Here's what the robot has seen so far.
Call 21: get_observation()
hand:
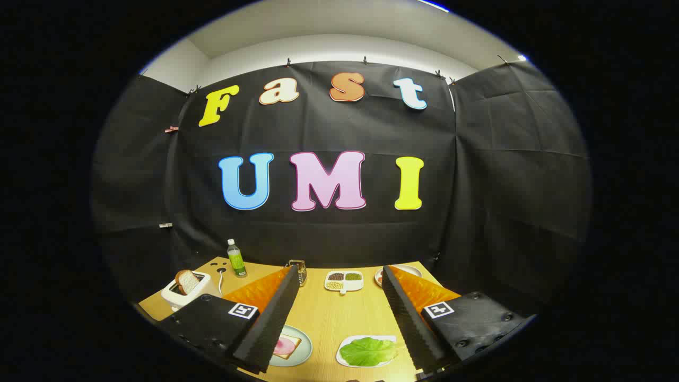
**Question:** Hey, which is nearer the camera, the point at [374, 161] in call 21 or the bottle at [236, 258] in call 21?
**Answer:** bottle at [236, 258] in call 21

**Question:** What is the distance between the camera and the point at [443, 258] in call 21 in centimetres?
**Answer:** 92.1

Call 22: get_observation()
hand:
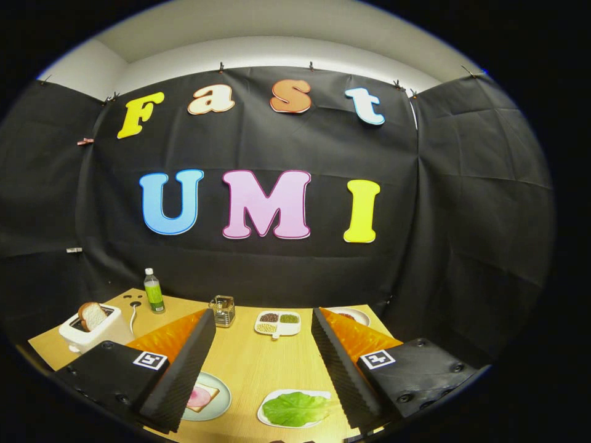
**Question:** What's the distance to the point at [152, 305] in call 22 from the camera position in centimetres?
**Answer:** 56.9

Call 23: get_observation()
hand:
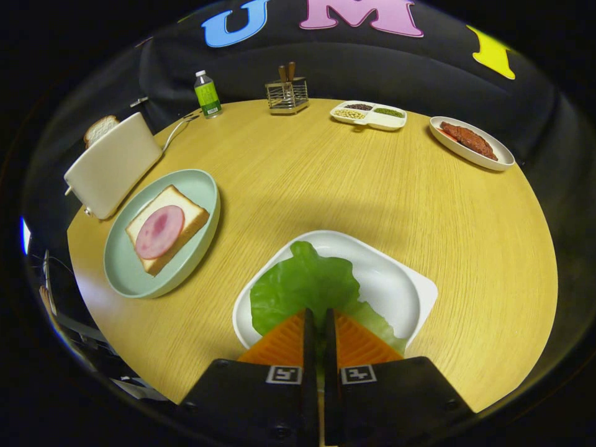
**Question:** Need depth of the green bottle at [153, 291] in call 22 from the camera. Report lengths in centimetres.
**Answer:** 57.5

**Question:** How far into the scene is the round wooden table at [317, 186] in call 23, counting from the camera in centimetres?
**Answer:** 25.5

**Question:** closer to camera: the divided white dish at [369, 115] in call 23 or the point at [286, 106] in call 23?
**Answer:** divided white dish at [369, 115] in call 23

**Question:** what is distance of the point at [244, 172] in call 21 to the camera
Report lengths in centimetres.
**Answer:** 79.1

